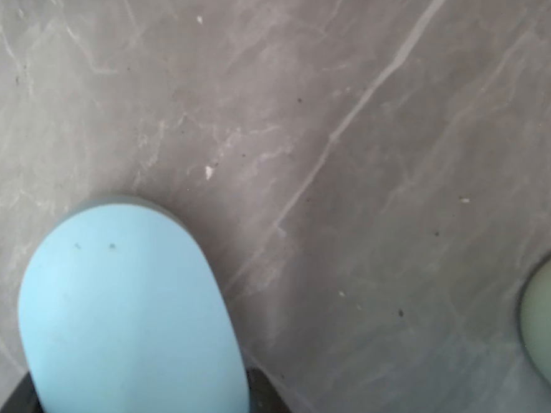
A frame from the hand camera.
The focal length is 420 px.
I want to know how far the grey table at (400, 47) is from the camera. Approx. 122 mm.
Which of these two is further from the camera: the blue charging case at (133, 352), the point at (375, 129)? The point at (375, 129).
The grey table at (400, 47) and the blue charging case at (133, 352): distance? Approx. 98 mm.
I want to know how far the point at (393, 112) is from the camera. Approx. 124 mm.
Compute the depth of the point at (196, 121) in camera coordinates. Approx. 105 mm.
How far away does the point at (267, 410) sit from the point where this was shot? Approx. 86 mm.
